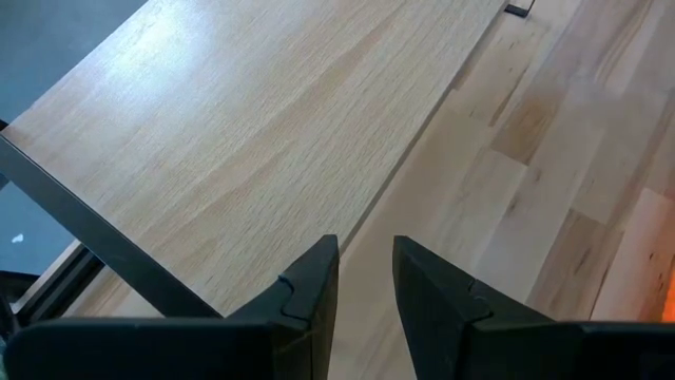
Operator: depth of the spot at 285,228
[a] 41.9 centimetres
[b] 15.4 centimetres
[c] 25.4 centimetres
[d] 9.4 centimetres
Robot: [b]
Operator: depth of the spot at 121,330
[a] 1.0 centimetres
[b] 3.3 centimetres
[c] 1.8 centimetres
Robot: [b]
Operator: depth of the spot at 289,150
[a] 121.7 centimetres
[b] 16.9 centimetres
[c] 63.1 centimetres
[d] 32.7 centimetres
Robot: [b]
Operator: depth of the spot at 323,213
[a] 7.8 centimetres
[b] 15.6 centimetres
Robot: [b]
